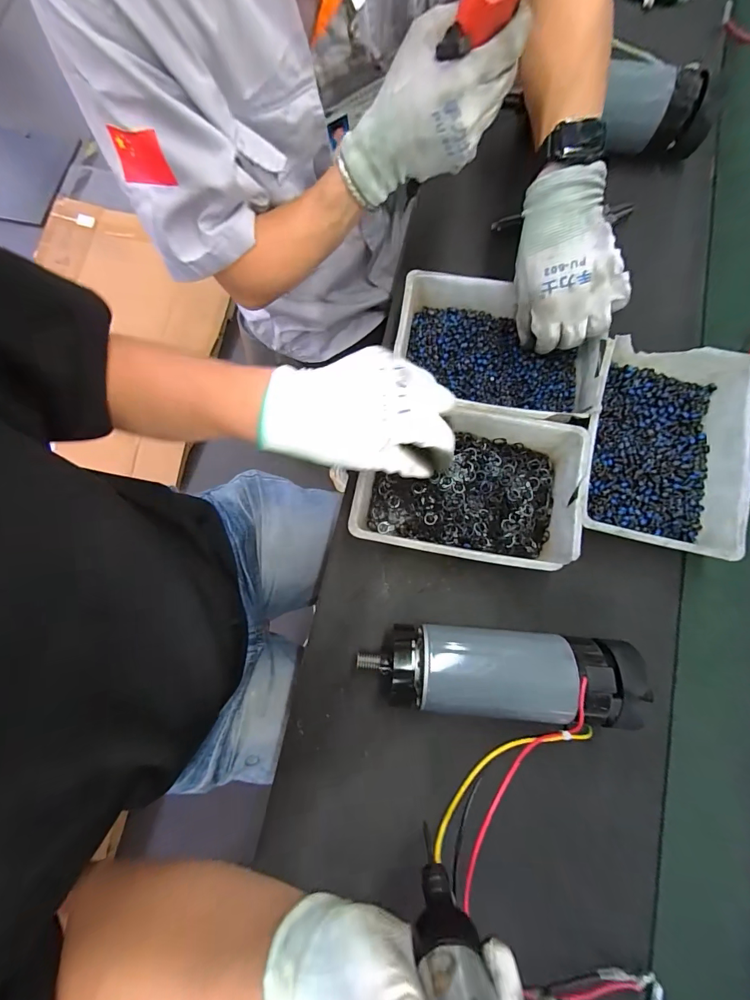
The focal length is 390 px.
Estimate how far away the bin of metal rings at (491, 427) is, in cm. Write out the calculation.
Edges: (358, 475), (583, 517)
Real span ≈ 22.5 cm
Span in pixels = √((583 − 358)² + (517 − 475)²) = 229 px
Distance = focal length × real span ÷ span in pixels = 390 × 22.5 ÷ 229 = 38.3 cm
